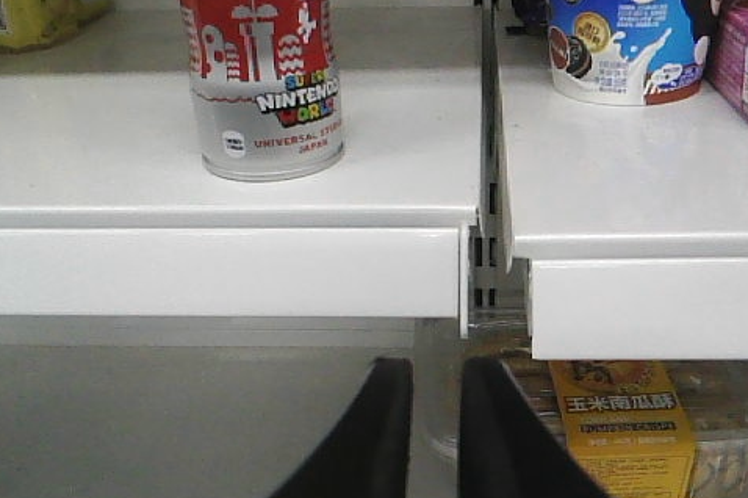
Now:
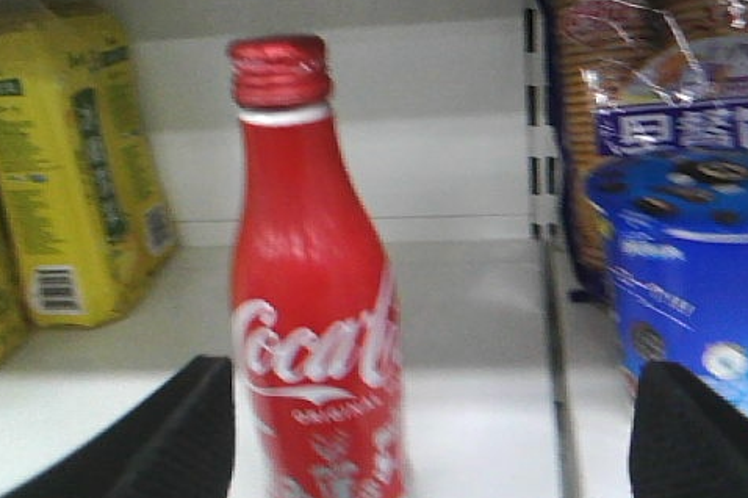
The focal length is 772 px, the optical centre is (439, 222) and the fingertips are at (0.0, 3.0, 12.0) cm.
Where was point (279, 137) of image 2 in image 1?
out of view
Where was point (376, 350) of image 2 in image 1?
out of view
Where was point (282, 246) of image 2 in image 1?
out of view
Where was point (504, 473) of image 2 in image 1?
[430, 115]
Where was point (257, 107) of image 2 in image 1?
out of view
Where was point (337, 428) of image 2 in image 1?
out of view
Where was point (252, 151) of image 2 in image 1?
out of view
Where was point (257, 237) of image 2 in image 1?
out of view
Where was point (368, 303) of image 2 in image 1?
out of view
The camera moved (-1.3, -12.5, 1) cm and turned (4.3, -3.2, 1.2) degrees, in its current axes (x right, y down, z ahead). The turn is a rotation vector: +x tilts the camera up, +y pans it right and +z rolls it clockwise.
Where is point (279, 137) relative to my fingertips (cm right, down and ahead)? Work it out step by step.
In image 1: out of view, so can't triangulate
Estimated depth ≈ 21.8 cm
Right of the camera = (x − centre x) × depth / focal length = (279 − 439) × 21.8 / 772 = -4.5 cm
Down from the camera = (y − centre y) × depth / focal length = (137 − 222) × 21.8 / 772 = -2.4 cm
From the fingertips = (right, down, depth) − fingertips = (-4.5, -2.4, 21.8) − (0.0, 3.0, 12.0) = (-4.5, -5.4, 9.8) cm
Between the fingers? no
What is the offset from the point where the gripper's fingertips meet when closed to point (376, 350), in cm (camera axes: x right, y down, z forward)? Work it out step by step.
In image 1: out of view, so can't triangulate
Estimated depth ≈ 23.8 cm
Right of the camera = (x − centre x) × depth / focal length = (376 − 439) × 23.8 / 772 = -1.9 cm
Down from the camera = (y − centre y) × depth / focal length = (350 − 222) × 23.8 / 772 = 3.9 cm
From the fingertips = (right, down, depth) − fingertips = (-1.9, 3.9, 23.8) − (0.0, 3.0, 12.0) = (-1.9, 0.9, 11.8) cm
Between the fingers? no
